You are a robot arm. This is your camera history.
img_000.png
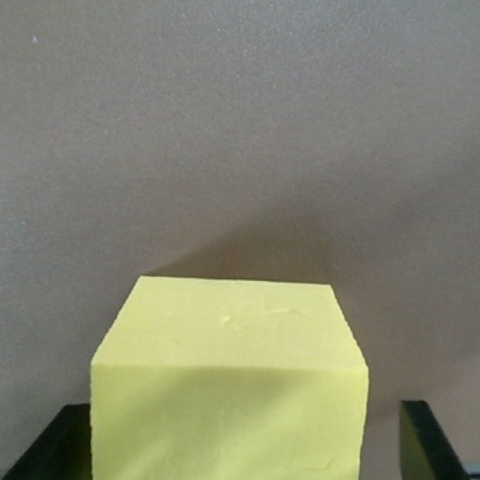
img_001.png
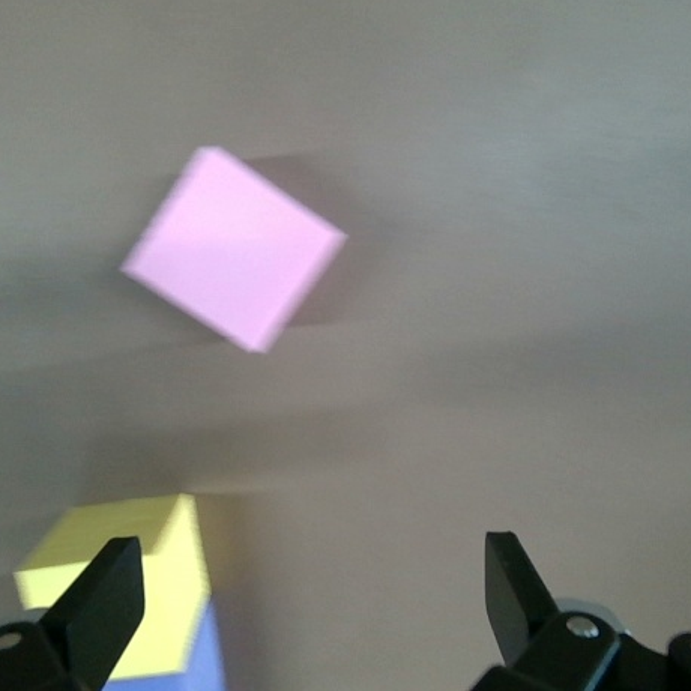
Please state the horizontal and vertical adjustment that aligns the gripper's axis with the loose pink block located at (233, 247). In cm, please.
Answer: 3.6 cm to the left and 8.5 cm up
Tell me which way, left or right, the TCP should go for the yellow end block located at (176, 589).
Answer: left
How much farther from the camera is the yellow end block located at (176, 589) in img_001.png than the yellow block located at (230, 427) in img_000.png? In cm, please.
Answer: 15.9 cm
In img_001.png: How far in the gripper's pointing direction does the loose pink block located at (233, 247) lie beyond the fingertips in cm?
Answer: approximately 7.7 cm
